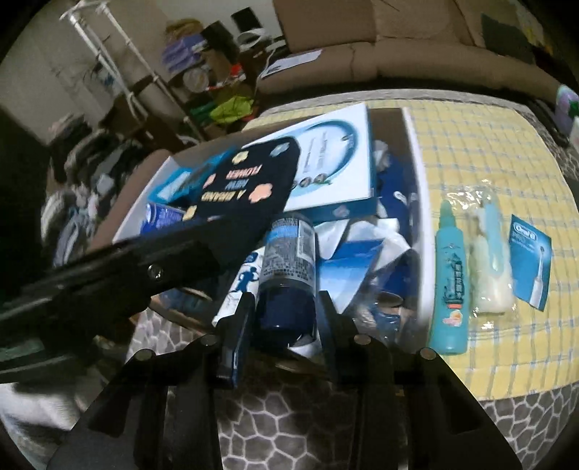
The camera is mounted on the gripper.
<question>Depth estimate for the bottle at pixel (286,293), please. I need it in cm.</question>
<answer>~11.3 cm</answer>
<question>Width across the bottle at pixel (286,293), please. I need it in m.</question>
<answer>~0.032 m</answer>
